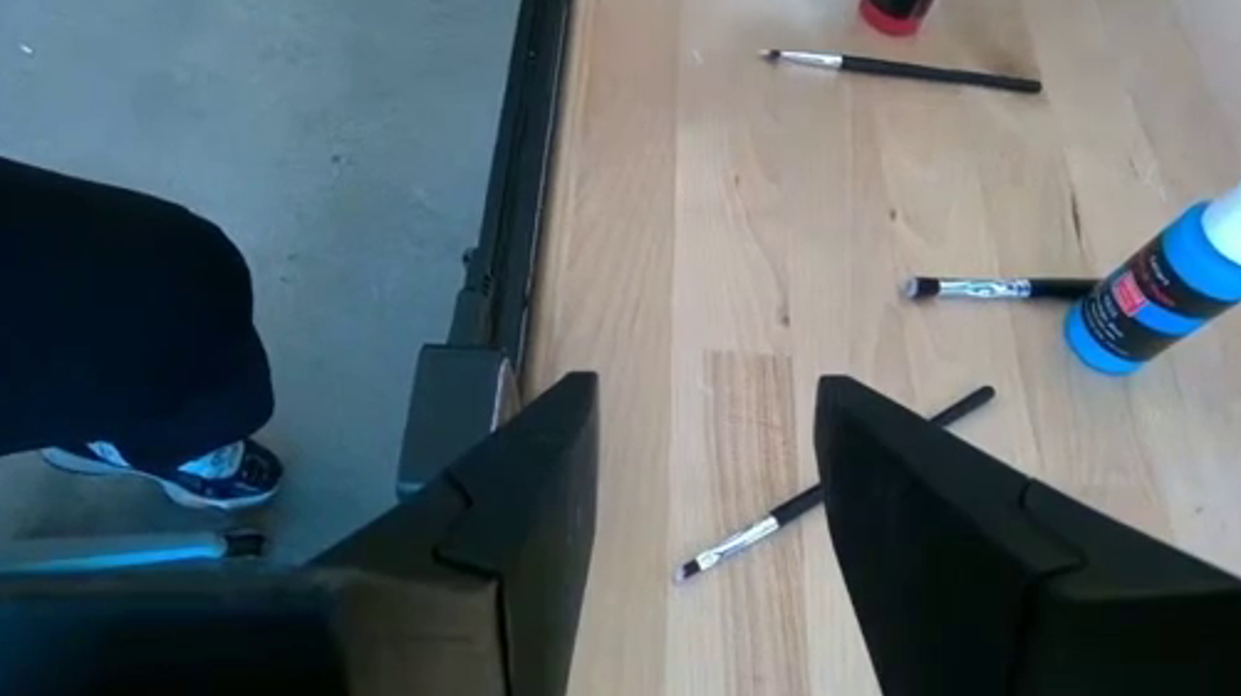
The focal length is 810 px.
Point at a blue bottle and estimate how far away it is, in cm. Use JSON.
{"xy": [1207, 263], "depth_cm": 26.5}
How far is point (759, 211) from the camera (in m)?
0.344
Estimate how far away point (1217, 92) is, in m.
0.419
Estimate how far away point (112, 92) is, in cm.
136.3
